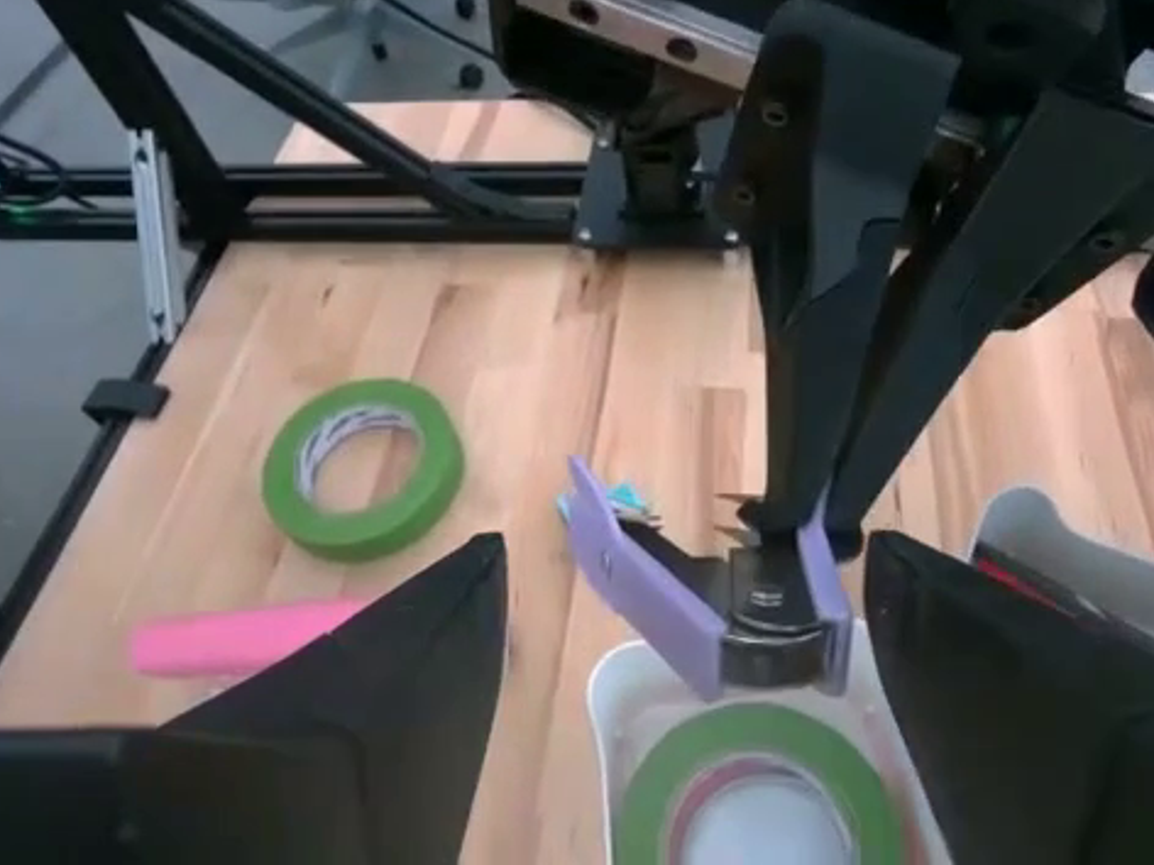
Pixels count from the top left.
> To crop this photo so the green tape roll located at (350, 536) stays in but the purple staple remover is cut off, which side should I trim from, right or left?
Right.
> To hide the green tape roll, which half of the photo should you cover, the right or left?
Left.
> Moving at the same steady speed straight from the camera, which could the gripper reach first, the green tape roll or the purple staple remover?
The purple staple remover.
